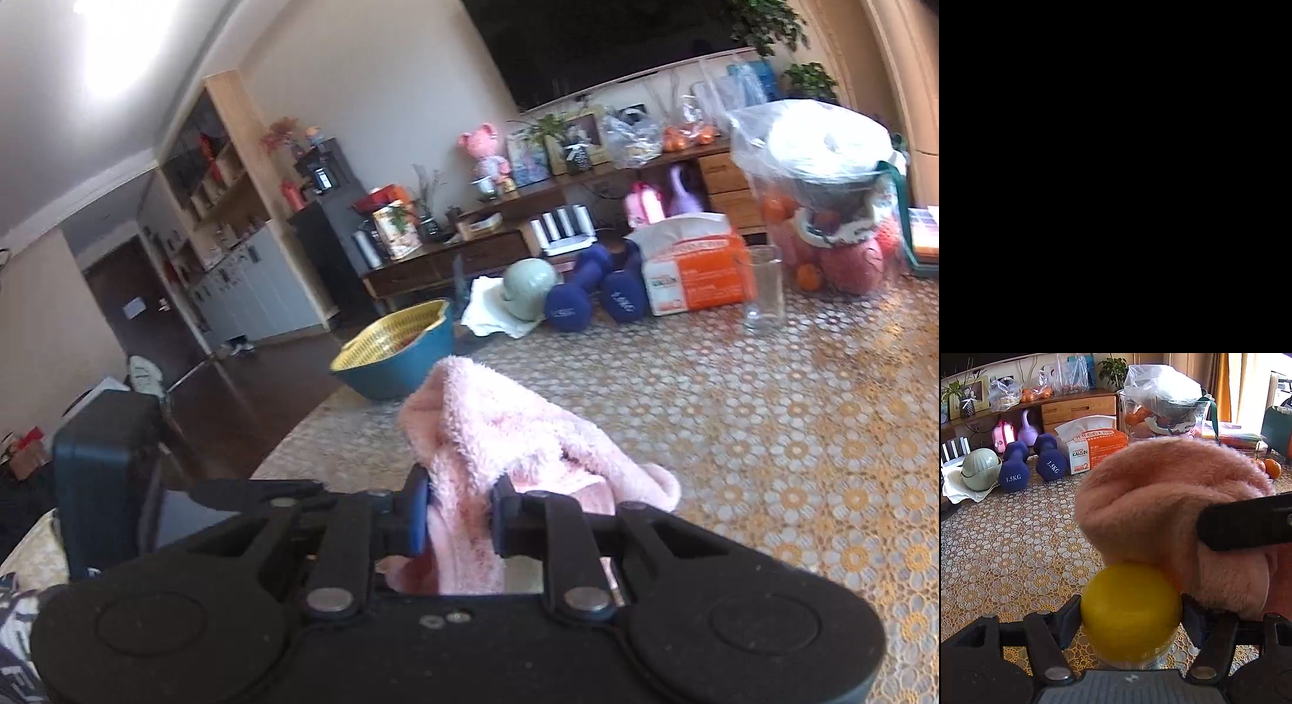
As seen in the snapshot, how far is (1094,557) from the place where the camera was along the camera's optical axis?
0.32 meters

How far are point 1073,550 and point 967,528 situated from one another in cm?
21.3

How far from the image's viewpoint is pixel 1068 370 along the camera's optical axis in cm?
149.1

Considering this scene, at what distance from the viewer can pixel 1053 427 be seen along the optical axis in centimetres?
153.6

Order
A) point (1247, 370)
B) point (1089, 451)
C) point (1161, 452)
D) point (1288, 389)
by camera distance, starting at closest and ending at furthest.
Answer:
point (1161, 452) < point (1089, 451) < point (1247, 370) < point (1288, 389)

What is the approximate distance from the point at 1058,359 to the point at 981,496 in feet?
5.04

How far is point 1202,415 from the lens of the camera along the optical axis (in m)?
0.52

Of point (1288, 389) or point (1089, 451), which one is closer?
point (1089, 451)

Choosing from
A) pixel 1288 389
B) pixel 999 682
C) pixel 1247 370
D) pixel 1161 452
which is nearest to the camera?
pixel 999 682

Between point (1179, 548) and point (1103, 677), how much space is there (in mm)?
78

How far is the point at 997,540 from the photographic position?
14.03 inches

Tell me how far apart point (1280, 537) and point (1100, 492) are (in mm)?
94

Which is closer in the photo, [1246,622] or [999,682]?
[999,682]

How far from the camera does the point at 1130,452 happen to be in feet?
0.43

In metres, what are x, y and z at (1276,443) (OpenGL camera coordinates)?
(0.465, 0.259, -0.592)

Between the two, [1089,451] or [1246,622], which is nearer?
[1246,622]

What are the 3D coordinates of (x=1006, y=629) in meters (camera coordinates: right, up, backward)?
(-0.045, -0.040, -0.088)

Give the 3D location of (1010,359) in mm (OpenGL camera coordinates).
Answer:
(-786, 1230, -1374)

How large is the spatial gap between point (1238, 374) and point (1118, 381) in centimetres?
84.7

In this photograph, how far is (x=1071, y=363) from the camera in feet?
4.84

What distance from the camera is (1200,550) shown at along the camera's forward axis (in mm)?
113

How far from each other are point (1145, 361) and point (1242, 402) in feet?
2.54

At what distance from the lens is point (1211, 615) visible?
0.324 ft
